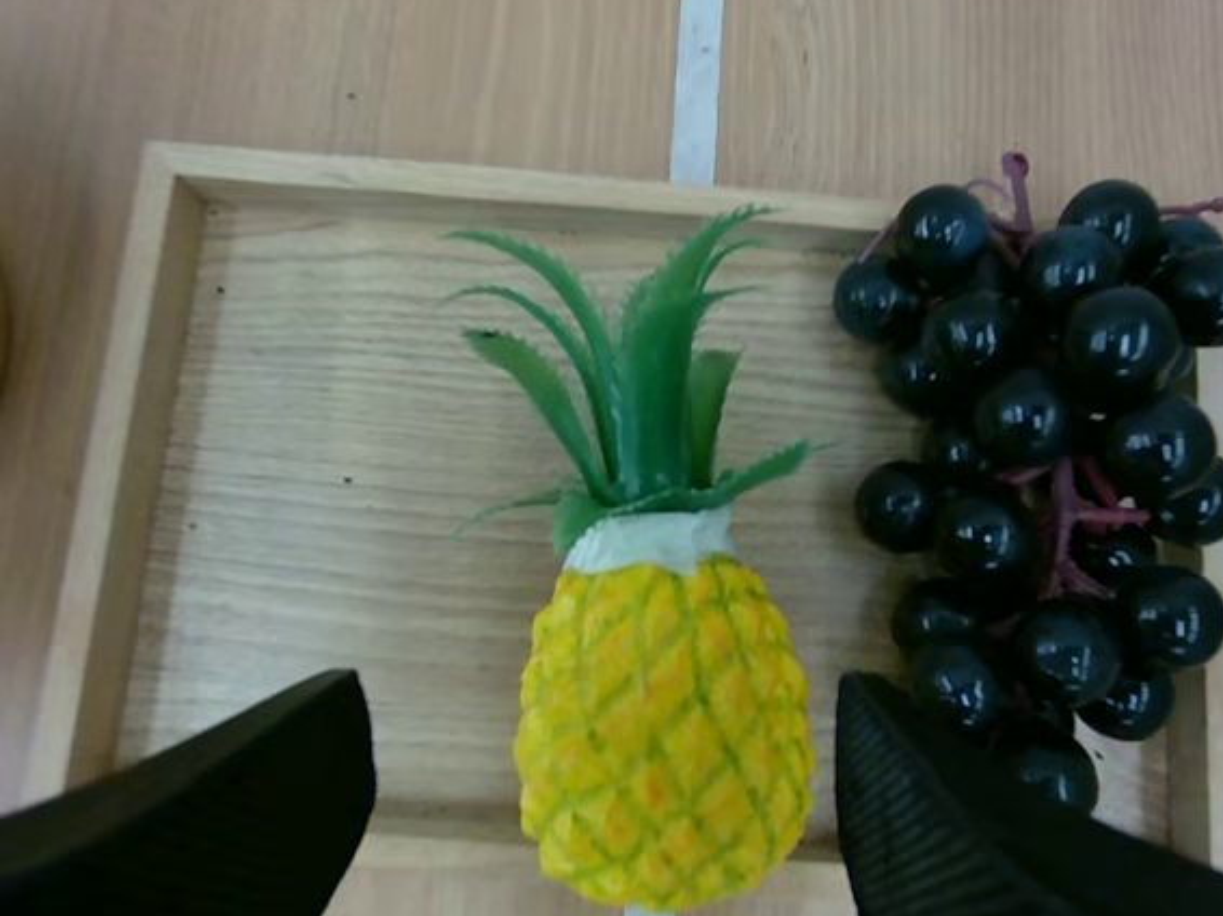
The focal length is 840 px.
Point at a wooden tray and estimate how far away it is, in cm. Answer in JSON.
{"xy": [299, 430], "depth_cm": 20.3}
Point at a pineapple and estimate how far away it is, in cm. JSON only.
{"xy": [664, 759], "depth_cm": 13.9}
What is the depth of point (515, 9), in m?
0.231
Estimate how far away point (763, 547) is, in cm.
20.2
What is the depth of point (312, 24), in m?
0.229
